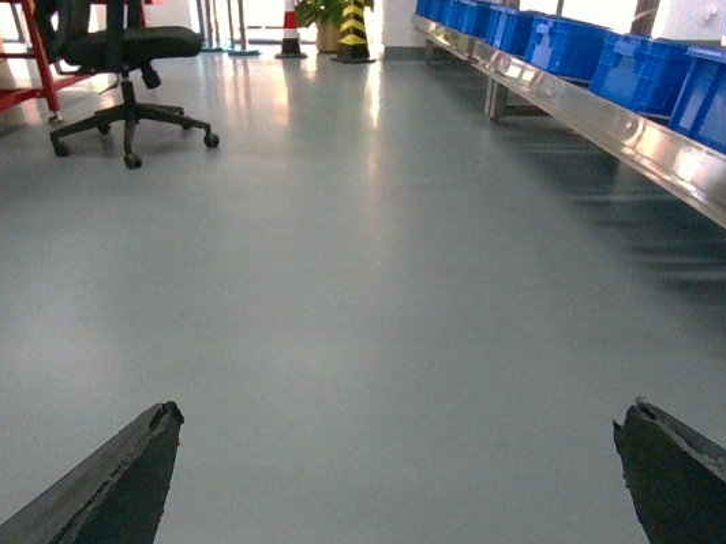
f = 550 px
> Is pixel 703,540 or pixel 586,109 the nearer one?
Pixel 703,540.
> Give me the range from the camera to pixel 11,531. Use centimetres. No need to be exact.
7cm.
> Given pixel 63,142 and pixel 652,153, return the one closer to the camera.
Pixel 652,153.
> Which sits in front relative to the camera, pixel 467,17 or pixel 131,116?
Pixel 131,116.
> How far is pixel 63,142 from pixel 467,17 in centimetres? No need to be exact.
197cm.
